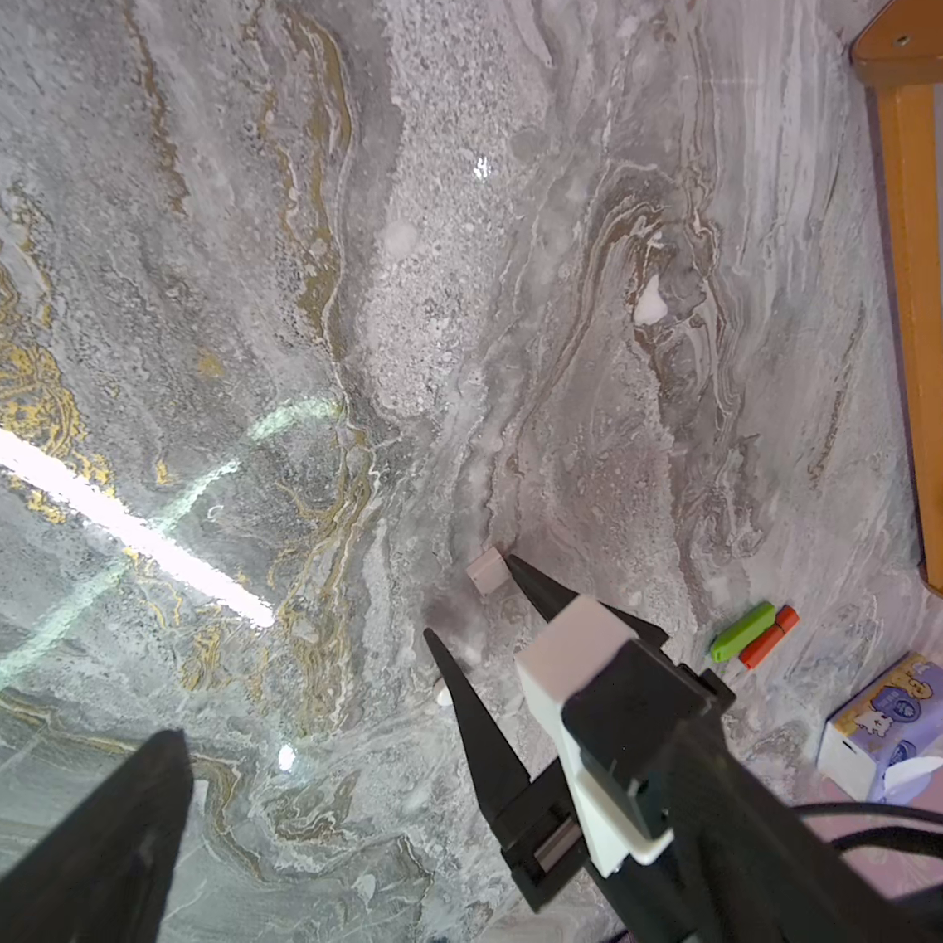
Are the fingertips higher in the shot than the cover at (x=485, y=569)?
No.
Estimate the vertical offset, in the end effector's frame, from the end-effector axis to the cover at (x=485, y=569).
Down 3.6 inches.
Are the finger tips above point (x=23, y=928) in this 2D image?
Yes.
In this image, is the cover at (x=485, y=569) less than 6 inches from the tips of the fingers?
No.
